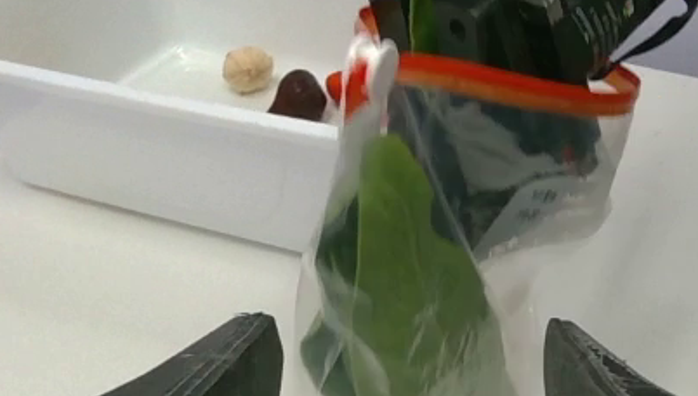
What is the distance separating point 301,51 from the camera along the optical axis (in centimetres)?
80.4

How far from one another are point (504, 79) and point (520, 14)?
2.2 centimetres

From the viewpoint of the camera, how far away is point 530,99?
261mm

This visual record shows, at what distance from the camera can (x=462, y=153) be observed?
267 millimetres

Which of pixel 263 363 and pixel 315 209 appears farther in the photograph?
pixel 315 209

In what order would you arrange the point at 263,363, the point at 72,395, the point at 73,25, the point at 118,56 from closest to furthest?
1. the point at 263,363
2. the point at 72,395
3. the point at 73,25
4. the point at 118,56

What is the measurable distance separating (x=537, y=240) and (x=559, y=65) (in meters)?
0.081

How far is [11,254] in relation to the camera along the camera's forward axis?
2.050 feet

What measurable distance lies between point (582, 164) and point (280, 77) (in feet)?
1.798

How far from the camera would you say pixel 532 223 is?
0.300 meters

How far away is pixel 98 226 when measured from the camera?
64.2 centimetres

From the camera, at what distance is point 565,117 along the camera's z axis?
27.0 cm

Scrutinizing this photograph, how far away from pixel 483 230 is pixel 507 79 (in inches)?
2.46

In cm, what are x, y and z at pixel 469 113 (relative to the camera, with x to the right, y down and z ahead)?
(4.2, -2.9, 25.9)

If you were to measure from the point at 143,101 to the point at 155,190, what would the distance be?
0.104m

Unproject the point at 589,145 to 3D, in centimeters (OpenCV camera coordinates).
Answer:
(9.4, -2.1, 28.5)

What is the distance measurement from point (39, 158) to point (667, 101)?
1.900ft

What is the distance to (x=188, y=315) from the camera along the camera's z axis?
557 mm

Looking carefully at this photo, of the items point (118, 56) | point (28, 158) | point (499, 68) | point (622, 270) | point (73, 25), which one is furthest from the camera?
point (118, 56)

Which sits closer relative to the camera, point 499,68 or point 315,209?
point 499,68

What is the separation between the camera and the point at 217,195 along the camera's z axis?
1.873 ft

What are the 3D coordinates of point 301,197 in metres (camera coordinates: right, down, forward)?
(-0.031, 0.000, 0.534)

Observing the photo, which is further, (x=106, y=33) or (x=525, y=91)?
(x=106, y=33)
